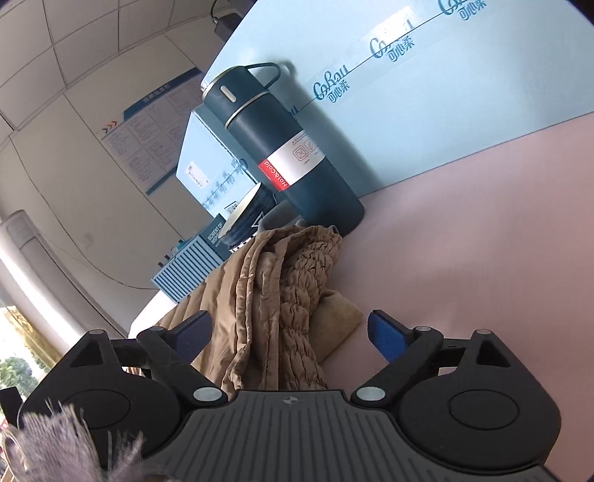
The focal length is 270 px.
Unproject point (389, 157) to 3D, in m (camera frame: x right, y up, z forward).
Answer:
(0.117, 0.104, 0.294)

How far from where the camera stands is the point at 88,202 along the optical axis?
5.748 ft

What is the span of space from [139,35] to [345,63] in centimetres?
281.0

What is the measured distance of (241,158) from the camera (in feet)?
1.55

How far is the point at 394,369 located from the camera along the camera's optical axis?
2.62 inches

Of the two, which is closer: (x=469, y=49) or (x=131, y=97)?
(x=469, y=49)

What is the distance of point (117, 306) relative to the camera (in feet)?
5.93

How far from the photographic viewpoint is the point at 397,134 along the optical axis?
0.27 meters

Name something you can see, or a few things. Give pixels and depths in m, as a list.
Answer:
- flask (286, 148): 0.272 m
- bunched garment (267, 289): 0.150 m
- table (483, 230): 0.155 m

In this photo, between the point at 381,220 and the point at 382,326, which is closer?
the point at 382,326

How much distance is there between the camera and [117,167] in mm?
1877

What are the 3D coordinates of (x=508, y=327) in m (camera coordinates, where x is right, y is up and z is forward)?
(0.105, -0.038, 0.097)

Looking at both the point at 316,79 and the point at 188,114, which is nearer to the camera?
the point at 316,79

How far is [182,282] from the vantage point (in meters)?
0.60

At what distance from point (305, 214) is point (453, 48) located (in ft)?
0.78

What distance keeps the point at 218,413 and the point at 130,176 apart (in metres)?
2.35

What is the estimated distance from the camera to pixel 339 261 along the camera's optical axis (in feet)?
0.88

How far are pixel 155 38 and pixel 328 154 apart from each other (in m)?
2.96
